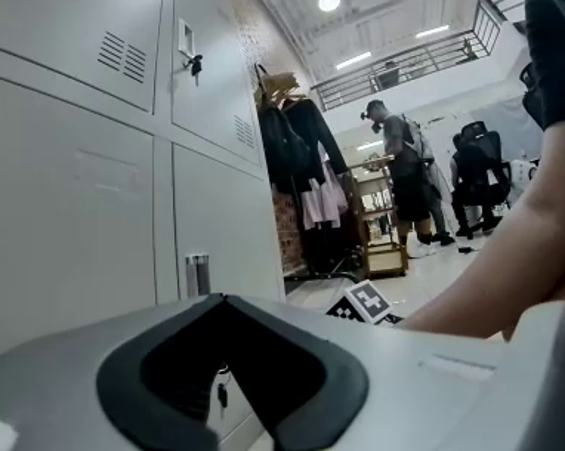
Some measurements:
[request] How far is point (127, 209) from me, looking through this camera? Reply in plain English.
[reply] The camera sees point (127, 209) at a depth of 19.2 cm.
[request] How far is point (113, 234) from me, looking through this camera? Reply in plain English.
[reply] The camera sees point (113, 234) at a depth of 17.4 cm.
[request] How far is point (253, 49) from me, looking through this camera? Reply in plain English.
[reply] The camera sees point (253, 49) at a depth of 187.7 cm.
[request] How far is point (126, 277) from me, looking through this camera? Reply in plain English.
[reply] The camera sees point (126, 277) at a depth of 18.2 cm.
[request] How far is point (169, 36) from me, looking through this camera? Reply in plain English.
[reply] The camera sees point (169, 36) at a depth of 27.5 cm.
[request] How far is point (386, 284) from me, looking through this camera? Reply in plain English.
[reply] The camera sees point (386, 284) at a depth of 174.3 cm.
